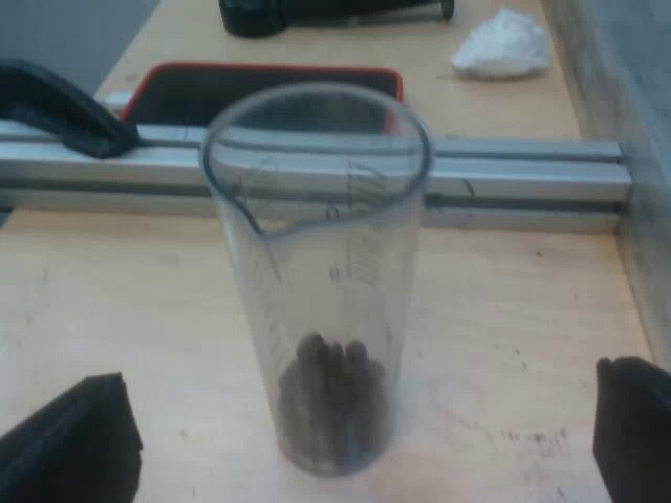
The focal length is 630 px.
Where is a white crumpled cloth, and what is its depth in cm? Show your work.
Pixel: (503, 47)
Endpoints: (460, 45), (549, 41)
Size in pixels = √((549 − 460)² + (45 − 41)²) = 89 px
Actual size ≈ 5.1 cm
Distance = focal length × actual size / size in pixels = 630 × 5.1 / 89 = 36.1 cm
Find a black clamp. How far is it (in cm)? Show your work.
Pixel: (52, 105)
Endpoints: (55, 136), (77, 87)
Size in pixels = √((77 − 55)² + (136 − 87)²) = 54 px
Actual size ≈ 2.5 cm
Distance = focal length × actual size / size in pixels = 630 × 2.5 / 54 = 29.2 cm
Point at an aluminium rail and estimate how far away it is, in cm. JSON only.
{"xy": [524, 173], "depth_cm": 27.4}
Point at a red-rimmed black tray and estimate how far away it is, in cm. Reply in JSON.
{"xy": [199, 92], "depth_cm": 34.8}
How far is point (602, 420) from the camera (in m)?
0.116
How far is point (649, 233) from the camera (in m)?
0.248
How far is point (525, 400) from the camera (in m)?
0.227
